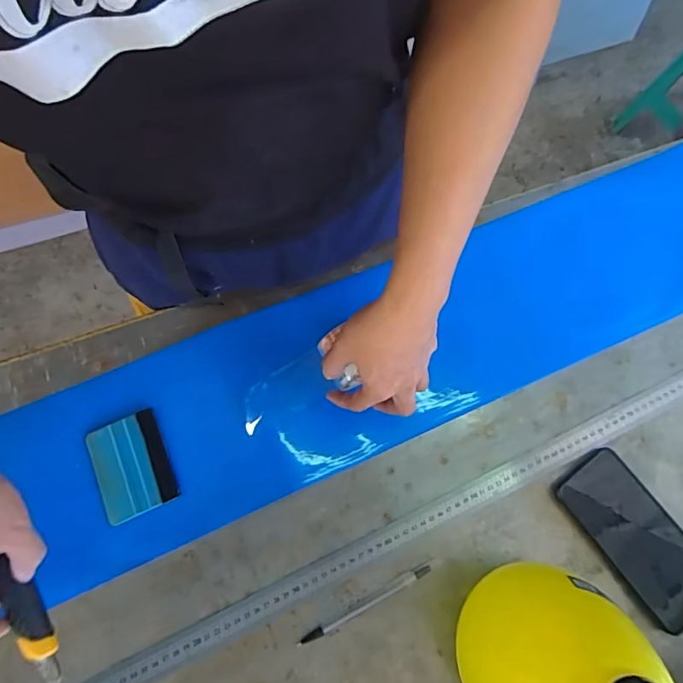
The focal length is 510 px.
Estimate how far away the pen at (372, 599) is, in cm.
48.6
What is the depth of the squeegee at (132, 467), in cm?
51.9
